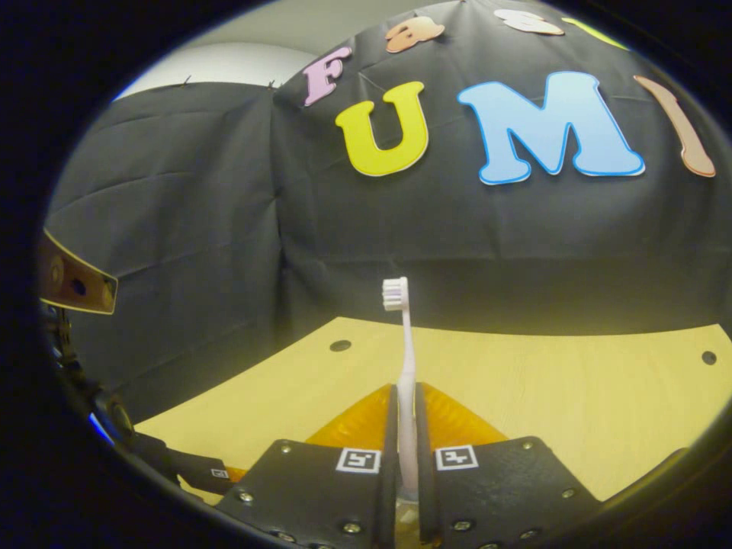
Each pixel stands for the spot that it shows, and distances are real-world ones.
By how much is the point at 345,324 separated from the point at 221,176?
0.832 meters

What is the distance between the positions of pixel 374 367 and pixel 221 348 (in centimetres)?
69.1

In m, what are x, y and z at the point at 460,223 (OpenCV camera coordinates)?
(0.211, -0.133, 0.519)

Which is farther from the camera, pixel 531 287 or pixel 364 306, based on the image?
pixel 364 306

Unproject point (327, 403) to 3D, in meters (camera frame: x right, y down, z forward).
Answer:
(-0.075, 0.248, 0.365)

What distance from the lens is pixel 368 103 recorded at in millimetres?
590

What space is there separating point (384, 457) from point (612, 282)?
52.5cm

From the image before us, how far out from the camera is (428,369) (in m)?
0.416

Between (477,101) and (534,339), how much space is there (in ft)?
2.084

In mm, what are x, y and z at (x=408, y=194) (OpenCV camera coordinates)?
(103, -235, 594)

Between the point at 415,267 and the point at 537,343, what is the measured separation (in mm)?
372

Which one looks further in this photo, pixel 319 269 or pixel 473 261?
pixel 319 269

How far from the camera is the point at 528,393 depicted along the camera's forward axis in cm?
27.2

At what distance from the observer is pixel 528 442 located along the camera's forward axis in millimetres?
53

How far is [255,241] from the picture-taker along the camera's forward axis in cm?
94.0

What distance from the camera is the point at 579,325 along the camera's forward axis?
14.29 inches

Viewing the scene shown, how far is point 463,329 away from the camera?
22.77 inches

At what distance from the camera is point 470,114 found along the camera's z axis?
41.9cm

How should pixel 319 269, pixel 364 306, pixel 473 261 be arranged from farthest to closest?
1. pixel 319 269
2. pixel 364 306
3. pixel 473 261

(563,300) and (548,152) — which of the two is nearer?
(548,152)

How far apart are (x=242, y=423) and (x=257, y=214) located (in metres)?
0.882

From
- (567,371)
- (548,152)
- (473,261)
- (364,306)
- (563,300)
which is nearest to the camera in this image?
(567,371)

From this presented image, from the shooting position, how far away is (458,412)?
0.093 meters
